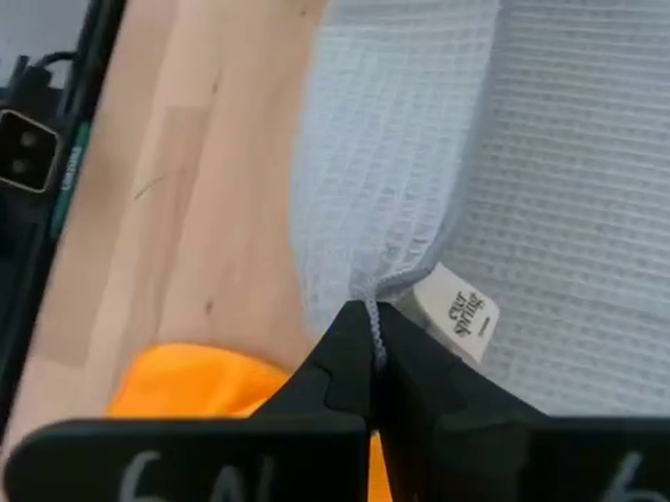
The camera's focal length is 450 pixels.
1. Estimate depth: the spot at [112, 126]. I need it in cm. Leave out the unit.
31.3
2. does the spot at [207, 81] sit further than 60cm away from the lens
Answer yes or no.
No.
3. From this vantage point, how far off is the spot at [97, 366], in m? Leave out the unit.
0.285
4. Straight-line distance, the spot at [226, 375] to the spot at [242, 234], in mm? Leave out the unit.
83
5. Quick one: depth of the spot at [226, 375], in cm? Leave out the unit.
24.5
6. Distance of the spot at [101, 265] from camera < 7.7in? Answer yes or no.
No.
